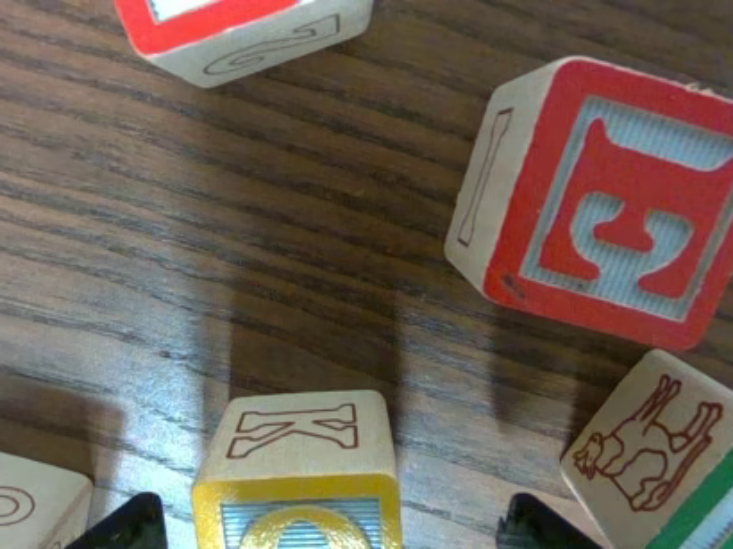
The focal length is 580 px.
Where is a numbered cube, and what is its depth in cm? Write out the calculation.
Position in the image: (297, 485)
Endpoints: (196, 521), (399, 515)
Size in pixels = √((399 − 196)² + (521 − 515)²) = 203 px
Real size ≈ 2.9 cm
Distance = focal length × real size ÷ size in pixels = 580 × 2.9 ÷ 203 = 8.3 cm
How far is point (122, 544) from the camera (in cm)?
7.9
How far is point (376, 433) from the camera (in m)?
0.09
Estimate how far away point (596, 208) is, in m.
0.07
